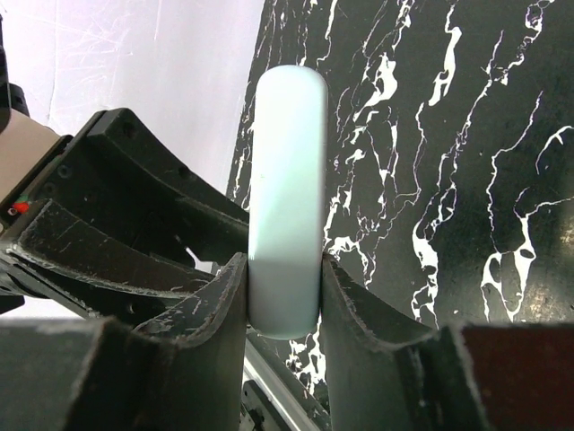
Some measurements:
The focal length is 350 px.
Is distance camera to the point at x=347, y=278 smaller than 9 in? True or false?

True.

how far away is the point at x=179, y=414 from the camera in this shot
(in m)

0.061 m.

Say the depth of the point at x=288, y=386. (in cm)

38.2 cm.

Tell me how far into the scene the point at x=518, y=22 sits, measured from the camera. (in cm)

20.6 cm from the camera.

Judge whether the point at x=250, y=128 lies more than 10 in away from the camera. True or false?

True.

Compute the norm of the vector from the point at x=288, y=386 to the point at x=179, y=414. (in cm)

Best guess: 35.4 cm.

